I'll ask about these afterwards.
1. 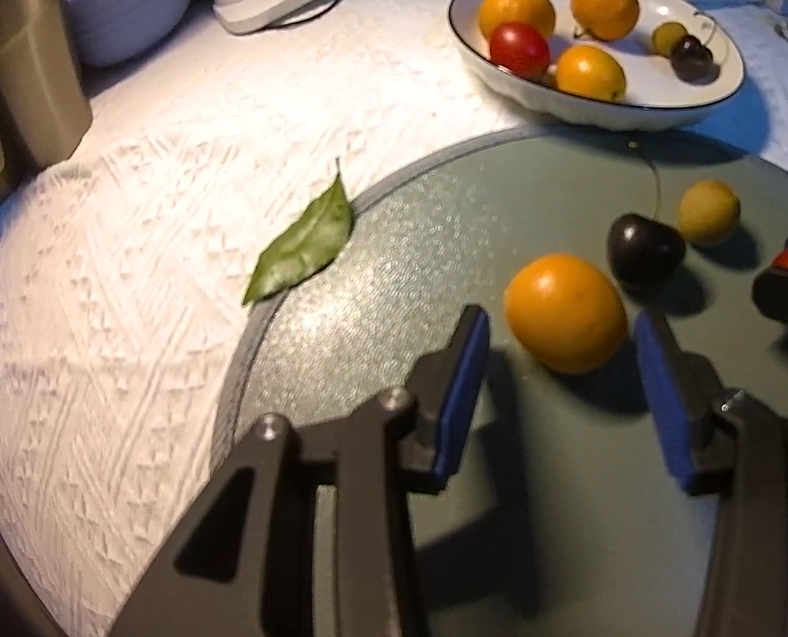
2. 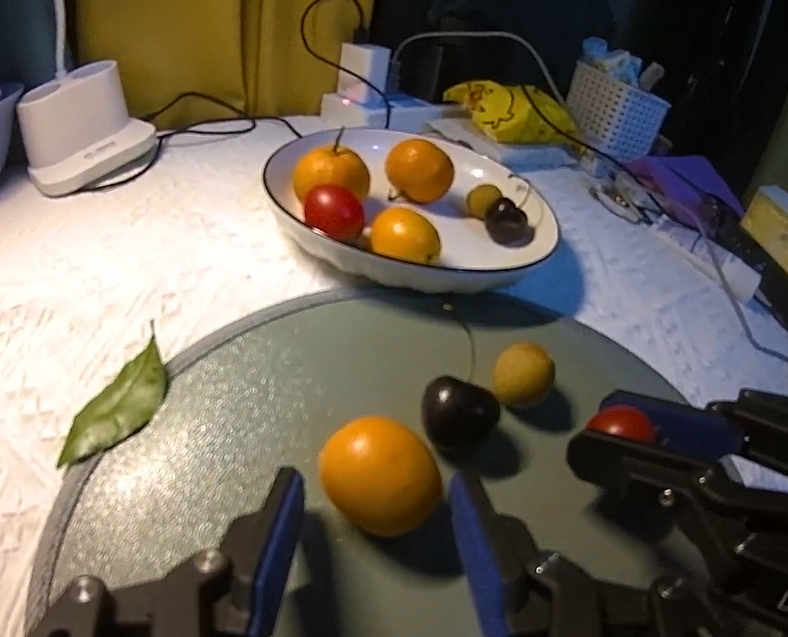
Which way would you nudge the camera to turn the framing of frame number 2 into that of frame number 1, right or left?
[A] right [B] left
B
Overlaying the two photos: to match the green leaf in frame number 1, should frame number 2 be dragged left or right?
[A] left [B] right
B
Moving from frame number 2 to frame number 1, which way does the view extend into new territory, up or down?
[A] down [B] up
A
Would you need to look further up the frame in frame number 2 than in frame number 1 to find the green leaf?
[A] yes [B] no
B
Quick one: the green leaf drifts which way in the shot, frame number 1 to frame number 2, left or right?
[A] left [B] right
A
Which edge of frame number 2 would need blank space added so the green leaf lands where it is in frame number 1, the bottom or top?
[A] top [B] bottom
B
